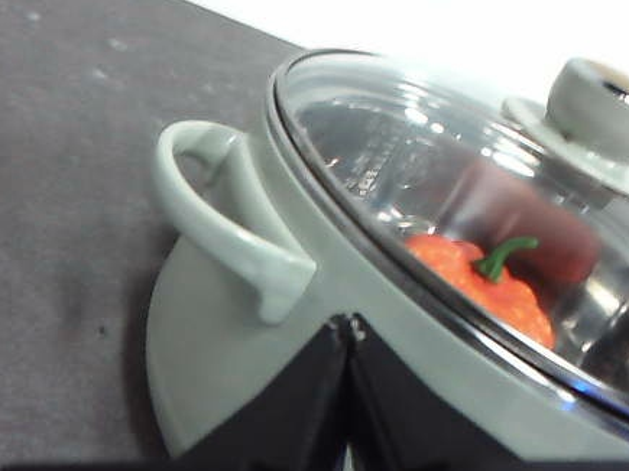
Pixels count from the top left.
- The pumpkin, left of the hand or right of it? Reply in plain English.
- Right for the pumpkin.
- Tell me the along-axis distance from the gripper's tips to the pumpkin. I need it in millimetres. Reply in plain English.
- 131 millimetres more.
